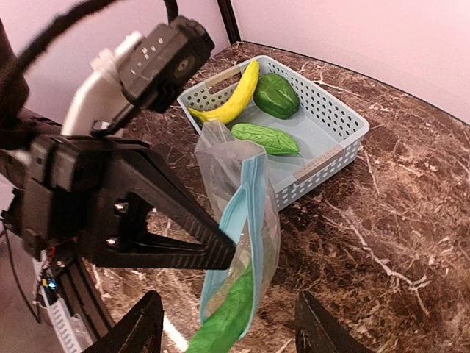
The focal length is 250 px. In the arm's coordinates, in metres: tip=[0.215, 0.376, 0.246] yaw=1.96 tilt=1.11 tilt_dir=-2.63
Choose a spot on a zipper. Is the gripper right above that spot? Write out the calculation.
Zipper: pixel (254, 198)
Going straight down, the gripper lands at: (274, 327)
Error right in the image ~ 0.012 m (measured in the arm's xy plane; from this camera angle, the point appears left of the landing spot)
Error up in the image ~ 0.049 m
Image right, in the arm's axes = (cos(yaw), sin(yaw)) = (cos(1.96), sin(1.96)) = (-0.379, 0.925)
Image up, in the arm's axes = (-sin(yaw), cos(yaw)) = (-0.925, -0.379)
Move = error right * image right + error up * image up = 0.012 * (-0.379, 0.925) + 0.049 * (-0.925, -0.379) = (-0.050, -0.007) m
Target = tip + move = (0.215, 0.376) + (-0.050, -0.007) = (0.165, 0.369) m
Distance to move = sqrt((-0.050)**2 + (-0.007)**2) = 0.050 m
Lined up (within 0.02 m)? 0.050 >= 0.02, so no
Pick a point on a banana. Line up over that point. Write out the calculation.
Banana: pixel (239, 101)
Going straight down, the gripper lands at: (274, 327)
Error right in the image ~ -0.020 m
Error up in the image ~ 0.360 m
Image right, in the arm's axes = (cos(yaw), sin(yaw)) = (cos(1.96), sin(1.96)) = (-0.379, 0.925)
Image up, in the arm's axes = (-sin(yaw), cos(yaw)) = (-0.925, -0.379)
Move = error right * image right + error up * image up = -0.020 * (-0.379, 0.925) + 0.360 * (-0.925, -0.379) = (-0.325, -0.155) m
Target = tip + move = (0.215, 0.376) + (-0.325, -0.155) = (-0.110, 0.221) m
Distance to move = sqrt((-0.325)**2 + (-0.155)**2) = 0.360 m
Already lined up (within 0.02 m)? 0.360 >= 0.02, so no
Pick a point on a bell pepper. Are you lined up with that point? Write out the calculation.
Bell pepper: pixel (277, 94)
Going straight down, the gripper lands at: (274, 327)
Error right in the image ~ 0.051 m
Error up in the image ~ 0.368 m
Image right, in the arm's axes = (cos(yaw), sin(yaw)) = (cos(1.96), sin(1.96)) = (-0.379, 0.925)
Image up, in the arm's axes = (-sin(yaw), cos(yaw)) = (-0.925, -0.379)
Move = error right * image right + error up * image up = 0.051 * (-0.379, 0.925) + 0.368 * (-0.925, -0.379) = (-0.360, -0.092) m
Target = tip + move = (0.215, 0.376) + (-0.360, -0.092) = (-0.145, 0.284) m
Distance to move = sqrt((-0.360)**2 + (-0.092)**2) = 0.372 m
Lined up (within 0.02 m)? 0.372 >= 0.02, so no
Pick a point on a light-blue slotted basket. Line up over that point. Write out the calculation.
Light-blue slotted basket: pixel (345, 121)
Going straight down, the gripper lands at: (274, 327)
Error right in the image ~ 0.148 m
Error up in the image ~ 0.270 m
Image right, in the arm's axes = (cos(yaw), sin(yaw)) = (cos(1.96), sin(1.96)) = (-0.379, 0.925)
Image up, in the arm's axes = (-sin(yaw), cos(yaw)) = (-0.925, -0.379)
Move = error right * image right + error up * image up = 0.148 * (-0.379, 0.925) + 0.270 * (-0.925, -0.379) = (-0.306, 0.035) m
Target = tip + move = (0.215, 0.376) + (-0.306, 0.035) = (-0.091, 0.411) m
Distance to move = sqrt((-0.306)**2 + 0.035**2) = 0.308 m
Already lined up (within 0.02 m)? 0.308 >= 0.02, so no
